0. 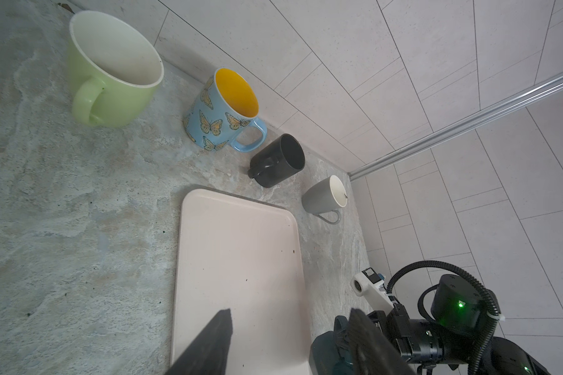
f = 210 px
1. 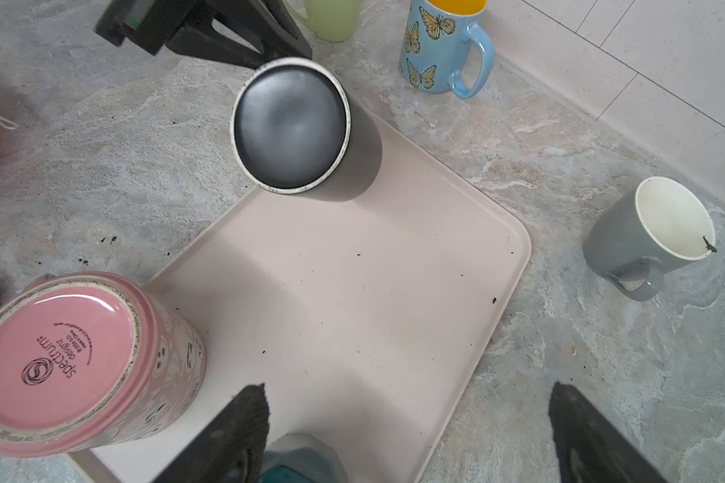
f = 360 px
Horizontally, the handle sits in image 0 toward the left.
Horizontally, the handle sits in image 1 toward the right.
